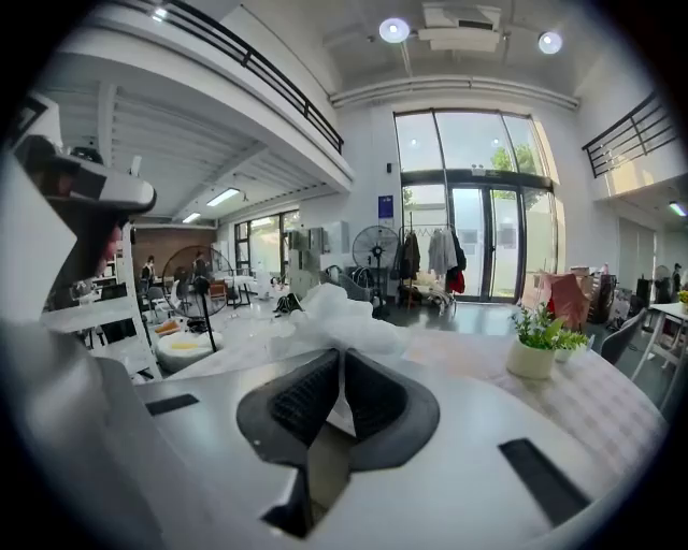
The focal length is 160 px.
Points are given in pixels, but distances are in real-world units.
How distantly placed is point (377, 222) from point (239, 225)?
4981 millimetres

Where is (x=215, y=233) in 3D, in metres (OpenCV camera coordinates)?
(-5.035, -1.504, 5.275)

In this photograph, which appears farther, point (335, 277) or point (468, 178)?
point (468, 178)

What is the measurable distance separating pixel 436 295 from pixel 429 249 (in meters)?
0.905

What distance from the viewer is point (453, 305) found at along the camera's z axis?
265.6 cm

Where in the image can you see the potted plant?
(538, 342)

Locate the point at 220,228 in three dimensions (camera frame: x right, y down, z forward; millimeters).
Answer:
(-4693, -1666, 5184)

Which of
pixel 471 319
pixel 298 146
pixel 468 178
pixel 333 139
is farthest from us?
pixel 333 139

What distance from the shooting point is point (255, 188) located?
3264mm

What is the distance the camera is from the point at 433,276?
301.3 cm

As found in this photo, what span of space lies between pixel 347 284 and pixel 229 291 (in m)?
3.821

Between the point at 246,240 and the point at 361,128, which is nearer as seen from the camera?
the point at 361,128

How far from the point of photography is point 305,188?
366.3cm

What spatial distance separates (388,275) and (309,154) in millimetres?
2500

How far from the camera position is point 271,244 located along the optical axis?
467.9 cm

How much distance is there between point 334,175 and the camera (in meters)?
2.645

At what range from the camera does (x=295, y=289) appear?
362.6 cm

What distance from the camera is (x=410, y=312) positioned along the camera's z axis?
102.55 inches
